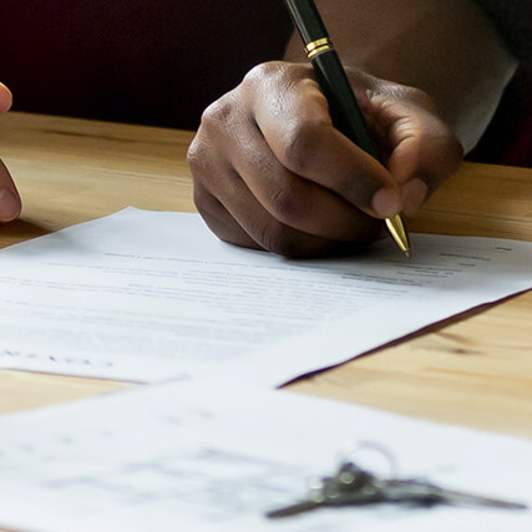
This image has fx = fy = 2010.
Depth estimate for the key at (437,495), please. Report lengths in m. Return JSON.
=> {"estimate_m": 0.519}
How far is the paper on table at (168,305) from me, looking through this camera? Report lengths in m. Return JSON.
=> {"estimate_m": 0.691}
